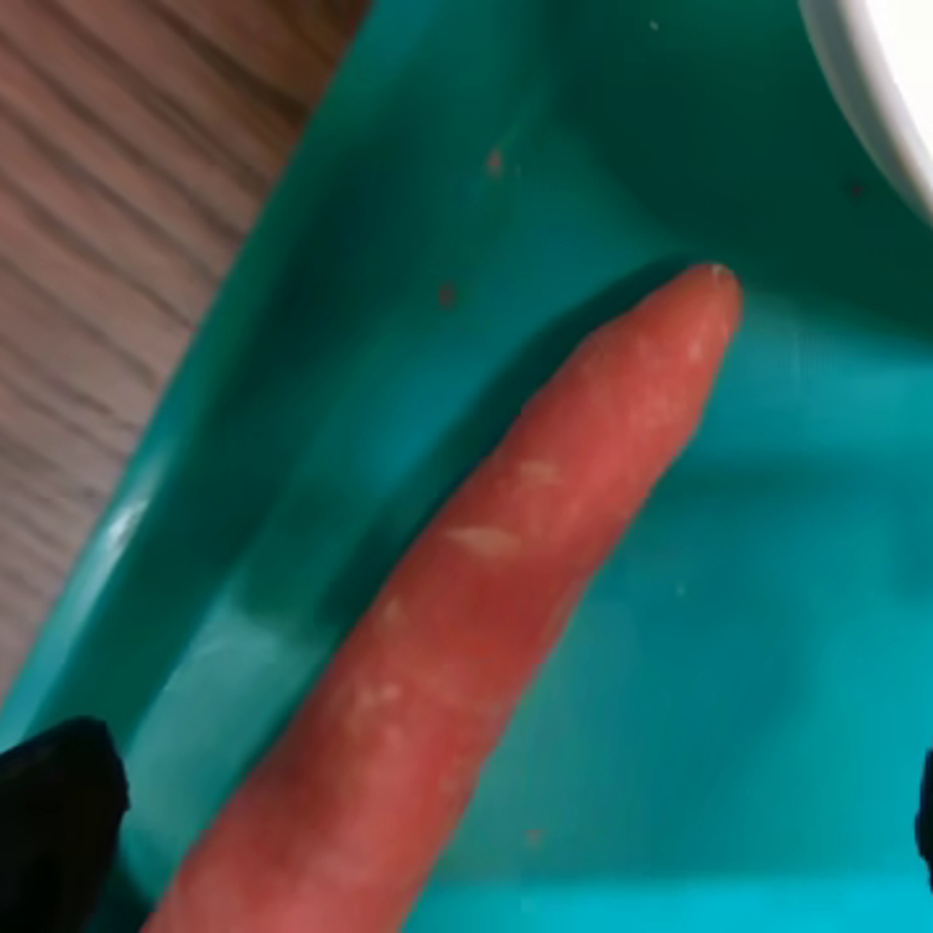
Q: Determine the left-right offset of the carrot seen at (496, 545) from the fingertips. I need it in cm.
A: 0.2 left
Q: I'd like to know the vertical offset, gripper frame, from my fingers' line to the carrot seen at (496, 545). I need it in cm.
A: 2.4 up
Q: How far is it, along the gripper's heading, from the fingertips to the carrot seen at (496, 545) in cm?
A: 0.9
